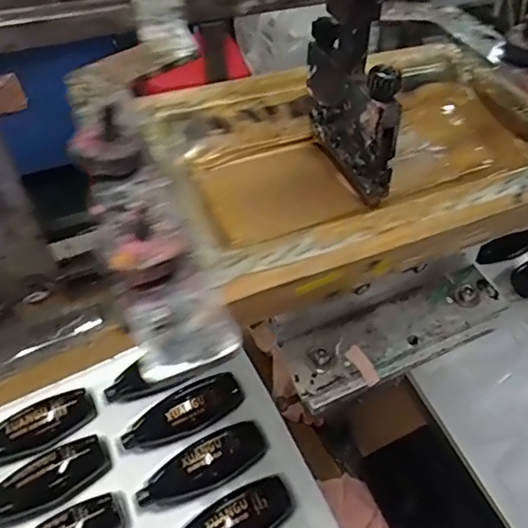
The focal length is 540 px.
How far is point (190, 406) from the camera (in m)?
0.442
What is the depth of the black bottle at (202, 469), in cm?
42.9
